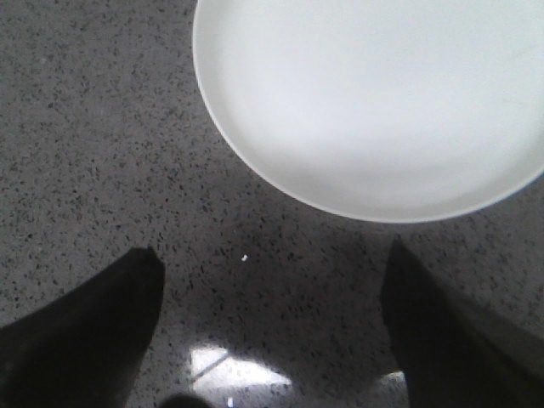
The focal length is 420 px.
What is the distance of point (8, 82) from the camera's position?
0.778ft

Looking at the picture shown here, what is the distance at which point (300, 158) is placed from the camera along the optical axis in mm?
205

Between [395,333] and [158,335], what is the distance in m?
0.123

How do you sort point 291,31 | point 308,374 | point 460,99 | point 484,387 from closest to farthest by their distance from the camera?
1. point 484,387
2. point 308,374
3. point 460,99
4. point 291,31

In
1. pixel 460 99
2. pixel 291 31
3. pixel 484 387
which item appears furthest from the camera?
pixel 291 31

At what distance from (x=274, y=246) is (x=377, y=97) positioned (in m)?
0.090

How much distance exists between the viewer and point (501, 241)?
7.25 inches

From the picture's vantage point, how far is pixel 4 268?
0.210m

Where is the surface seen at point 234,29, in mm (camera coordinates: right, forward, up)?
(-20, 221, 82)

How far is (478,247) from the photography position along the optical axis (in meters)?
0.185

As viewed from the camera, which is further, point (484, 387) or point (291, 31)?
point (291, 31)

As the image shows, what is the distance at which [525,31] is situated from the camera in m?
0.207

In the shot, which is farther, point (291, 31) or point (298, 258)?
point (291, 31)

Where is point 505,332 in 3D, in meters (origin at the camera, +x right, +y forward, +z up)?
(0.042, 0.076, -0.027)

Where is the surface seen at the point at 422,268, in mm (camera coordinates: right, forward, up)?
(36, 101, -20)

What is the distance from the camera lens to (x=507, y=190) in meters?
0.179

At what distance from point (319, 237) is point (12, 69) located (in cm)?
19.8

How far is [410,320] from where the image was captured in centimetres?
9.8

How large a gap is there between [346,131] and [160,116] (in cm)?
9.8

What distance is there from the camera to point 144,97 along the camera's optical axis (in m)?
0.224

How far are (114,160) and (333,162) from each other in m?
0.113

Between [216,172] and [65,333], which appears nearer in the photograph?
[65,333]

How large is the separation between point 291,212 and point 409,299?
0.340 feet
